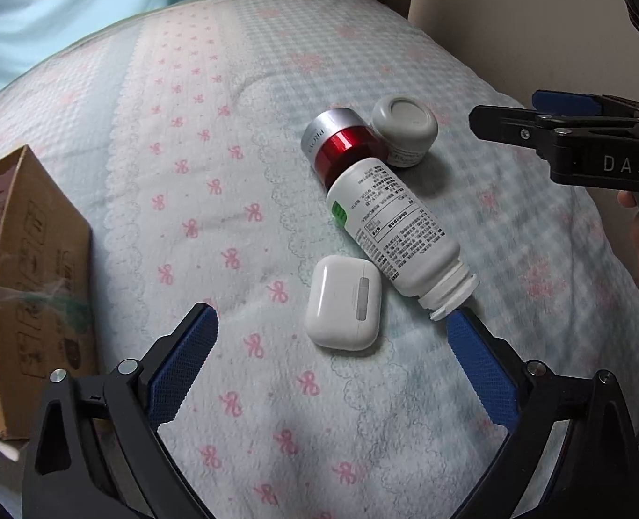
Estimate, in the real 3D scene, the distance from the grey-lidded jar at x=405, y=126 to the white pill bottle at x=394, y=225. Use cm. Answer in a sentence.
The white pill bottle at x=394, y=225 lies at a distance from the grey-lidded jar at x=405, y=126 of about 8.7 cm.
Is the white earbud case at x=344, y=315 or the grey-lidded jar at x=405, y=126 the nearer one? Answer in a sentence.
Out of the white earbud case at x=344, y=315 and the grey-lidded jar at x=405, y=126, closest to the camera is the white earbud case.
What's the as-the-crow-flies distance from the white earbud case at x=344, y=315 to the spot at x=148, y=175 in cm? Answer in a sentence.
As the crow flies, the white earbud case at x=344, y=315 to the spot at x=148, y=175 is 19.3 cm.
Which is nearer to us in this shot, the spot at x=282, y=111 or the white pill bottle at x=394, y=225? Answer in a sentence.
Of the spot at x=282, y=111 and the white pill bottle at x=394, y=225, the shallower in depth is the white pill bottle at x=394, y=225.
